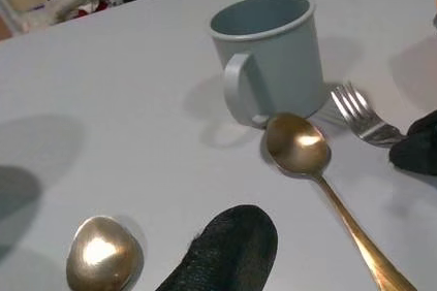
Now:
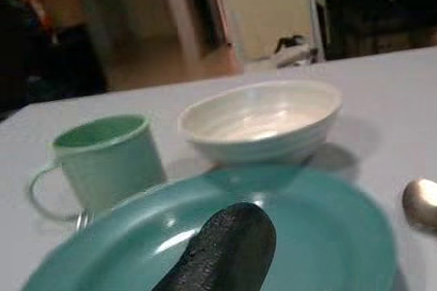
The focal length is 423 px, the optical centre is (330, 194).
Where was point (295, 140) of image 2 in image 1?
out of view
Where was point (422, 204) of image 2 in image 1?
[82, 262]
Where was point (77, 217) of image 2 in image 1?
out of view
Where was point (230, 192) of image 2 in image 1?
out of view
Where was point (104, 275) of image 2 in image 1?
out of view
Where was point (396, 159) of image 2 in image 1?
[90, 177]
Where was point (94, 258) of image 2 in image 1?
out of view
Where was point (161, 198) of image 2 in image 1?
out of view
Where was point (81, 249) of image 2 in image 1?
out of view
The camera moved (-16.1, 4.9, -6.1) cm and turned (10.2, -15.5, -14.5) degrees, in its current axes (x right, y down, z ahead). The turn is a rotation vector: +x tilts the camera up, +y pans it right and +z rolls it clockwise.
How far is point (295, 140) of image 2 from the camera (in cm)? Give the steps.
In image 1: out of view, so can't triangulate
Depth by eye ≈ 37.7 cm
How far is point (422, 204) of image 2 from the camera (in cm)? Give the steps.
In image 1: (82, 262)
Lens distortion: small
Corrected for the turn = (82, 262) rotated by (-10.2, 15.5, 14.5) degrees = (195, 283)
Parallax in x = 195 - 422 = -227 px
Pixels from centre = 195 - 330 = -135 px
Depth = (focal length * move right - pixels from centre * move ahead) / parallax = (423 * (-16.1) - (-135) * (-6.1)) / (-227) = (-6810.3 - 823.5) / (-227) = -7633.8 / (-227) = 33.6 cm
